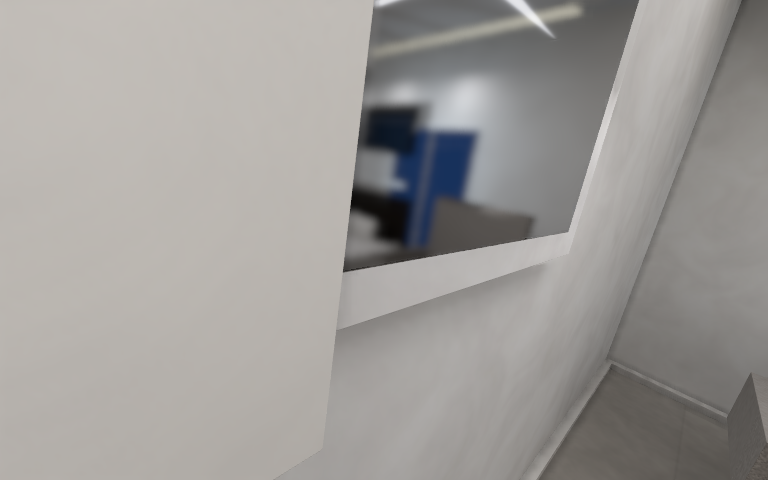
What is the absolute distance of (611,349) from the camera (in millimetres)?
3013

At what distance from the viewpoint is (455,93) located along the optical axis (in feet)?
1.184

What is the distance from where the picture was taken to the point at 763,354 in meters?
2.318

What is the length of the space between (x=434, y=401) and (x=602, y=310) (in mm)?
1838

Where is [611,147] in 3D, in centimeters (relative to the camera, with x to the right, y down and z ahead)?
(77.5, -31.5, 105.2)

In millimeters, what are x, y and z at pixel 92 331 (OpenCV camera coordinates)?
(-165, 52, 175)

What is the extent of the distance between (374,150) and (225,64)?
5.88 inches

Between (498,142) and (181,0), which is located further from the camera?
(498,142)

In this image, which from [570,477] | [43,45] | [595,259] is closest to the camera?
[43,45]

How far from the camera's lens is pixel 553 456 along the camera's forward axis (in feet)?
6.345

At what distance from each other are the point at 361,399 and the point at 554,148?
57.8cm

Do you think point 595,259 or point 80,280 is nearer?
point 80,280

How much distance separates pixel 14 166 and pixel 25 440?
0.148 m

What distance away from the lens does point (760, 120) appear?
2246 millimetres

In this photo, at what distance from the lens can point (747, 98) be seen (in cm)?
228.2

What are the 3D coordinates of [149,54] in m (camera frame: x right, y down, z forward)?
(-0.120, -0.095, 0.158)

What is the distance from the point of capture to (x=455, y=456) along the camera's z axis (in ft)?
2.873

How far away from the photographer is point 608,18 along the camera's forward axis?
23.54 inches

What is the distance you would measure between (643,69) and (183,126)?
141.4 centimetres

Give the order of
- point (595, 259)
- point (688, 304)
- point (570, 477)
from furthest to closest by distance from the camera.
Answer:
point (688, 304) > point (570, 477) > point (595, 259)

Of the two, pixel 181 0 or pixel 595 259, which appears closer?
pixel 181 0

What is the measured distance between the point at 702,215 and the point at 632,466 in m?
1.989

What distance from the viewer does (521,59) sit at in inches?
17.09
